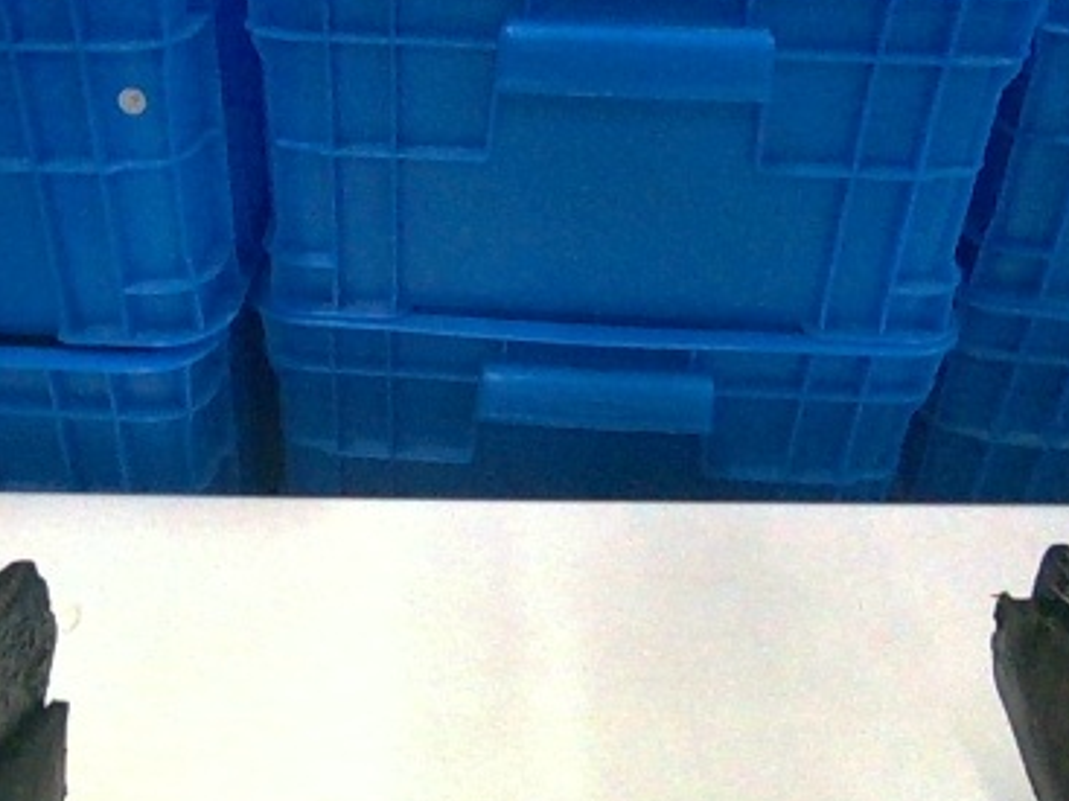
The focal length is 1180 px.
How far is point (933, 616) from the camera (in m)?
0.441
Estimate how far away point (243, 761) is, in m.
0.385
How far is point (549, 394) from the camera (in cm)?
51.5
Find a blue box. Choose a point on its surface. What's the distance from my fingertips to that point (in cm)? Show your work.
Where the fingertips would meet: pixel (539, 578), depth: about 10.0 cm
Blue box: pixel (642, 138), depth: about 46.8 cm
Ahead = object depth - fingertip depth = 46.8 - 10.0 = 36.8 cm
Right of the fingertips: about 7.3 cm
Down from the fingertips: about -9.2 cm
Total distance = sqrt(ahead^2 + right^2 + down^2) = sqrt(36.8^2 + 7.3^2 + (-9.2)^2) = 38.6 cm
